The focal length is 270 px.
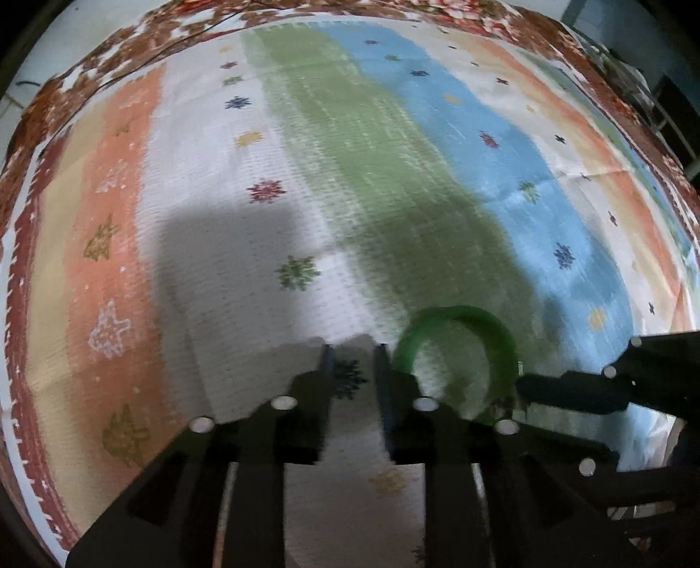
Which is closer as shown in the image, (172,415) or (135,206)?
(172,415)

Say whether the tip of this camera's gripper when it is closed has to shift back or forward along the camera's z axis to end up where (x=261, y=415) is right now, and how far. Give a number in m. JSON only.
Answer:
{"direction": "back", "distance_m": 0.059}

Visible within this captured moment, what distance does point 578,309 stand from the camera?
0.150m

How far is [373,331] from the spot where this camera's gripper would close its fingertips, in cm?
1.7

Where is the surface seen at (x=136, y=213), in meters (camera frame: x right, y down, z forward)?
(-0.153, -0.054, 0.138)

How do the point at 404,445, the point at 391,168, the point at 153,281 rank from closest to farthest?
1. the point at 404,445
2. the point at 153,281
3. the point at 391,168

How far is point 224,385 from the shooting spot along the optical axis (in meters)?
0.115

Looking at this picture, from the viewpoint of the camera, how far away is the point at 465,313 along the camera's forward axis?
5.42 inches

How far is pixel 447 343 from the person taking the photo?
135 mm

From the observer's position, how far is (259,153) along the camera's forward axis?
0.162m

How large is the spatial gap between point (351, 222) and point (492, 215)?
3.94 inches

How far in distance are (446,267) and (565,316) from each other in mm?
102

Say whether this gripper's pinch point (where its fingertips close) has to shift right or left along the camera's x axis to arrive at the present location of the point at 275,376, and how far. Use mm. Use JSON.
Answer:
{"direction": "left", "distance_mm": 38}

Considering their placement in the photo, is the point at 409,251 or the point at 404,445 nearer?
the point at 404,445

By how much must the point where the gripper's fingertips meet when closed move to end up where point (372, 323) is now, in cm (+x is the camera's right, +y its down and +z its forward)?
(1.0, -1.8, 0.3)

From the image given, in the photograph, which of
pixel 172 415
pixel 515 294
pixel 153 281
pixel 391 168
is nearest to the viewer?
pixel 172 415

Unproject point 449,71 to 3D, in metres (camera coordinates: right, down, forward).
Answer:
(0.119, -0.272, 0.237)

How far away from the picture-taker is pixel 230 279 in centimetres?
13.3

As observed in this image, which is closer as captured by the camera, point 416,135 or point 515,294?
point 515,294

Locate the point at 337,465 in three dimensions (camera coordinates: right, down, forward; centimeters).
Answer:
(-0.8, 8.5, 10.8)

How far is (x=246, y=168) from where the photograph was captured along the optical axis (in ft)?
0.515

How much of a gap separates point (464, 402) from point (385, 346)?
0.184 ft

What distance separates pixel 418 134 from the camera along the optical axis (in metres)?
0.184

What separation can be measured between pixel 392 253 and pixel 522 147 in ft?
0.630

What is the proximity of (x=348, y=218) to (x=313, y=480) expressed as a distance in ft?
0.468

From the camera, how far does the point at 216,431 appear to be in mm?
65

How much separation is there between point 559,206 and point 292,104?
0.248 meters
